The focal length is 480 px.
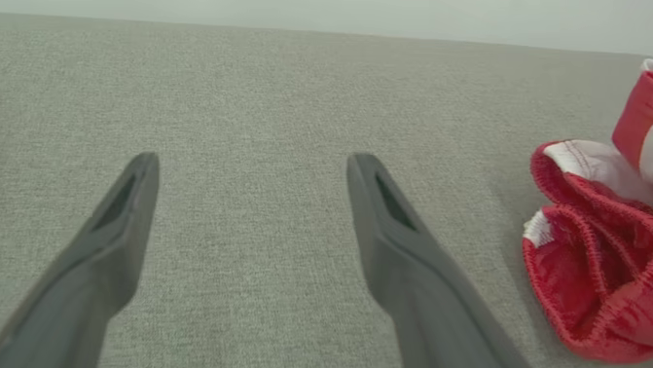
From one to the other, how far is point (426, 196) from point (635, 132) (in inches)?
4.22

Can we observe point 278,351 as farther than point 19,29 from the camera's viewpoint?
No

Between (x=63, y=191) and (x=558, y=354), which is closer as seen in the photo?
(x=63, y=191)

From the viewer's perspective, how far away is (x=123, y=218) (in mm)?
86

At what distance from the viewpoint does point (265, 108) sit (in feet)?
1.068

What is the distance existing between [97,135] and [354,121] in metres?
0.171

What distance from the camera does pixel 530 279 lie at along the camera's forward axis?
10.63 inches

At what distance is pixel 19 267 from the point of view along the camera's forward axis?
0.672 feet

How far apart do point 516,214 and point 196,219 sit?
7.50 inches

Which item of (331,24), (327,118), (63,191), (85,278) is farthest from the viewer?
(331,24)

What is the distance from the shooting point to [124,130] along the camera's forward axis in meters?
0.277

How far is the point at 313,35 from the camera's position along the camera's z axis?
44.9cm

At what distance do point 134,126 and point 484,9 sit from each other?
1.836 feet

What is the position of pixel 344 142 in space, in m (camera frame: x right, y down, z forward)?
(0.010, -0.027, 0.317)

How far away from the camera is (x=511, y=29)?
28.20 inches

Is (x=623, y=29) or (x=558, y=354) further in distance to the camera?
(x=623, y=29)

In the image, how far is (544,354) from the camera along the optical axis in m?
0.256

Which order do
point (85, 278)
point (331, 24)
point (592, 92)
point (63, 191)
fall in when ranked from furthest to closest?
point (331, 24), point (592, 92), point (63, 191), point (85, 278)

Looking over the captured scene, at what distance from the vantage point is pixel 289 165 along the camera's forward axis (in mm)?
290

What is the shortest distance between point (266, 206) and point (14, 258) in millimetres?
127

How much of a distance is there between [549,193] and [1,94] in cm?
33.4

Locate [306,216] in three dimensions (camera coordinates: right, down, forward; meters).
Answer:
(-0.012, 0.017, 0.266)

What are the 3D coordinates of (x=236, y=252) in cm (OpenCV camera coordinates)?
(-4.5, 3.4, 24.0)
